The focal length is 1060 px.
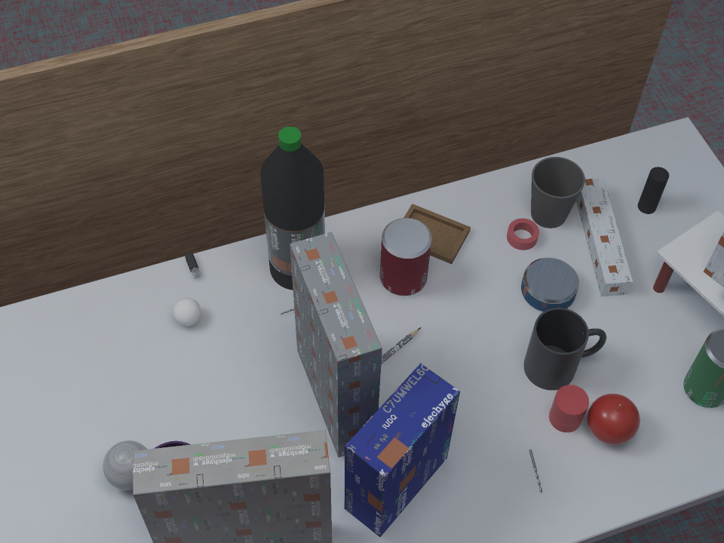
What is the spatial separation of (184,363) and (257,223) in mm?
423

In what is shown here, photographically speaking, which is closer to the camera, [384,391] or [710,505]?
[384,391]

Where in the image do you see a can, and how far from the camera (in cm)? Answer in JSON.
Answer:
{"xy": [405, 256], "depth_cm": 155.2}

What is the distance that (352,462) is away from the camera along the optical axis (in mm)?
1300

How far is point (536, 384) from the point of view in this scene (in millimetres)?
1554

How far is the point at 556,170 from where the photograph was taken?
5.568 feet

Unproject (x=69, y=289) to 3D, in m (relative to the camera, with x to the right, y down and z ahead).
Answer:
(-0.450, 0.028, 1.639)

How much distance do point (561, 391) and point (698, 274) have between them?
0.282 m

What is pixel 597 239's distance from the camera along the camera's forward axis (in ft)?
5.454

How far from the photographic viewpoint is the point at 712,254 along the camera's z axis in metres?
1.531

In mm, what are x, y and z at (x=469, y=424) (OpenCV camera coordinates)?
(154, 219, 1522)

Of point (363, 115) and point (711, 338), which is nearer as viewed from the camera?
point (711, 338)

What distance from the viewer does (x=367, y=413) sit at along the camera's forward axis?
55.40 inches

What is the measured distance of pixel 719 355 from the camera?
145.1 cm

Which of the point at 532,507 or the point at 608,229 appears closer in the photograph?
the point at 532,507

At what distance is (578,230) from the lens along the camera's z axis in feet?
5.636

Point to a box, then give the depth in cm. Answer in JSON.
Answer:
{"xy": [237, 490], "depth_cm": 117.6}

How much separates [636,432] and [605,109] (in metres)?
0.762

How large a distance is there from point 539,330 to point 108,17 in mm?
2102
